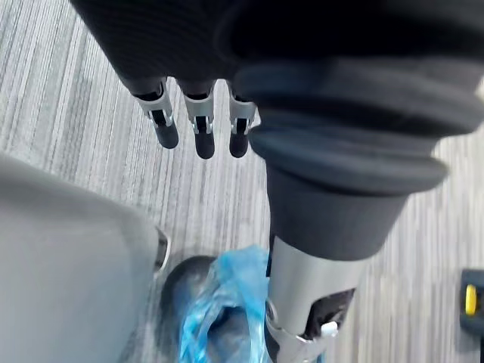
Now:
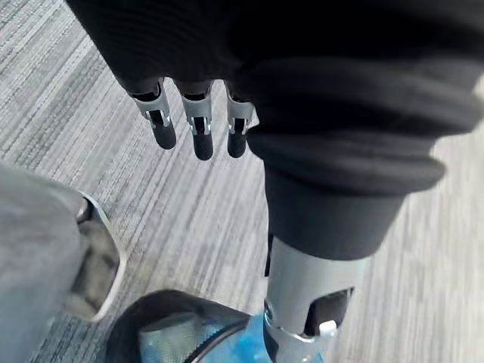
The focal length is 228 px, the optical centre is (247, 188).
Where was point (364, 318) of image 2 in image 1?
hidden
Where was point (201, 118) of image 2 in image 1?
on the gripper
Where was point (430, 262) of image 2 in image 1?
hidden
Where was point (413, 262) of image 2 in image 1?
hidden
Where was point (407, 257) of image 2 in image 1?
hidden
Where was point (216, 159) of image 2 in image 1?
hidden
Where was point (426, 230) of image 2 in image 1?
hidden
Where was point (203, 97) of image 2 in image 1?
on the gripper
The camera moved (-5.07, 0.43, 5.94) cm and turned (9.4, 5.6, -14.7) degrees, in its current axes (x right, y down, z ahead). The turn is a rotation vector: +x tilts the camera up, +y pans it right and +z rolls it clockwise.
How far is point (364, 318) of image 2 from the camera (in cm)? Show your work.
Match in image 1: hidden, so can't triangulate
Depth by eye ≈ 61.7 cm
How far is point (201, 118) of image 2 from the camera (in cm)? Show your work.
Match in image 1: it moves with the camera, so can't triangulate
Depth by eye ≈ 16.4 cm
